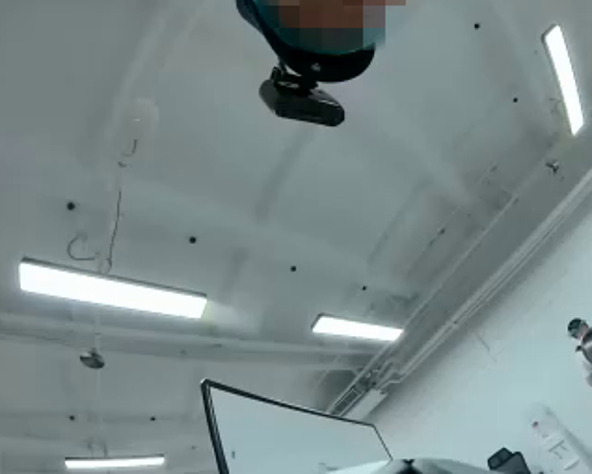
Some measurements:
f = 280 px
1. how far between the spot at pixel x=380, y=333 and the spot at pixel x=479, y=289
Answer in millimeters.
1656 millimeters.
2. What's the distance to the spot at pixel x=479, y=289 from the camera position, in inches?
127.8 inches.
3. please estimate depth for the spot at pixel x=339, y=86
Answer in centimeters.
238.0 centimeters.
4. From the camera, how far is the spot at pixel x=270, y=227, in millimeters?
2923 millimeters.
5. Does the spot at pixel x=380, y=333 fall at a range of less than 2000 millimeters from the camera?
No.
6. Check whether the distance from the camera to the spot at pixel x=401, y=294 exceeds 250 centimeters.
Yes.
